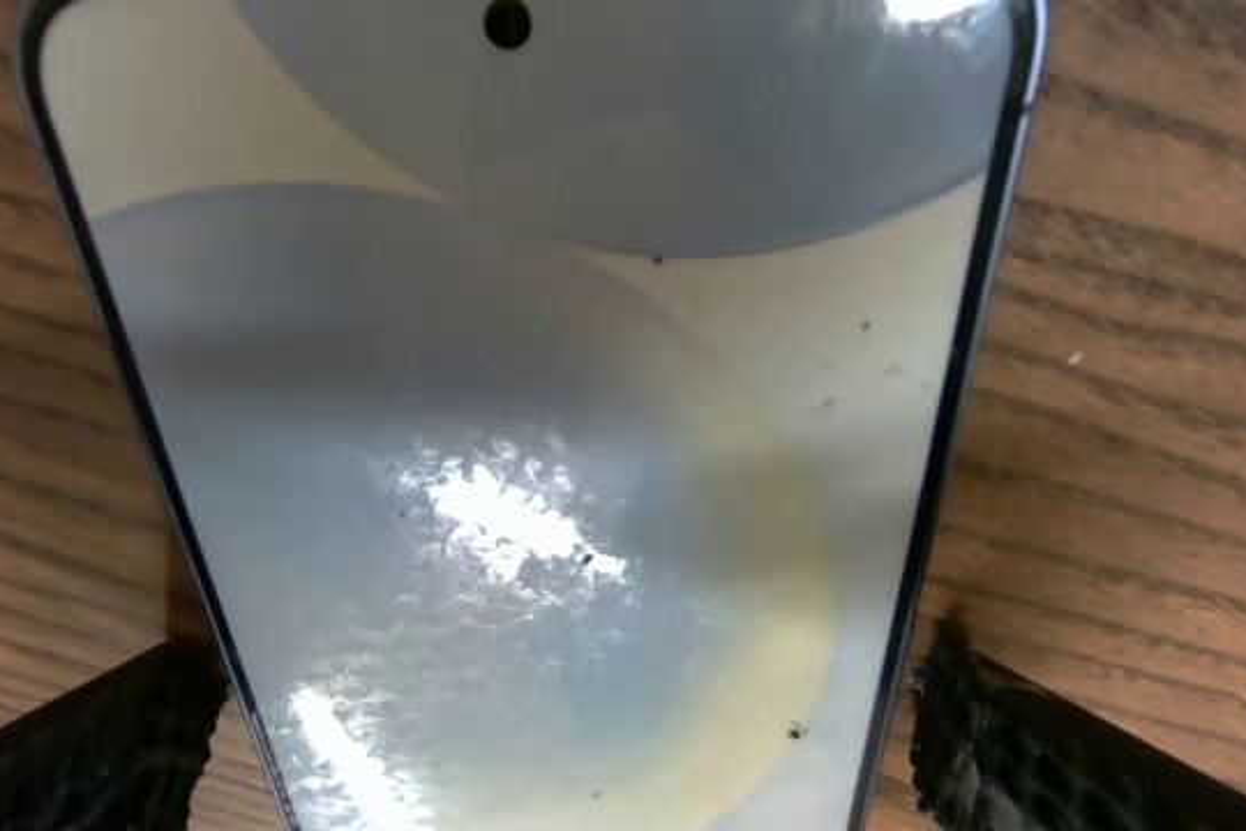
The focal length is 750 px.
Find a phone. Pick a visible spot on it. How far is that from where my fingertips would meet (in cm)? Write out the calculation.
Where the fingertips would meet: pixel (564, 683), depth ~ 9.5 cm
Phone: pixel (541, 255), depth ~ 6.8 cm
Forward = object depth - fingertip depth = 6.8 - 9.5 = -2.7 cm
Right of the fingertips ~ -0.2 cm
Down from the fingertips ~ -4.8 cm
Straight-line distance = sqrt(forward**2 + right**2 + down**2) = sqrt((-2.7)**2 + (-0.2)**2 + (-4.8)**2) = 5.5 cm
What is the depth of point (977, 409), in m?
0.077
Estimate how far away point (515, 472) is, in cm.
7.9
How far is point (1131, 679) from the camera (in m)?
0.095
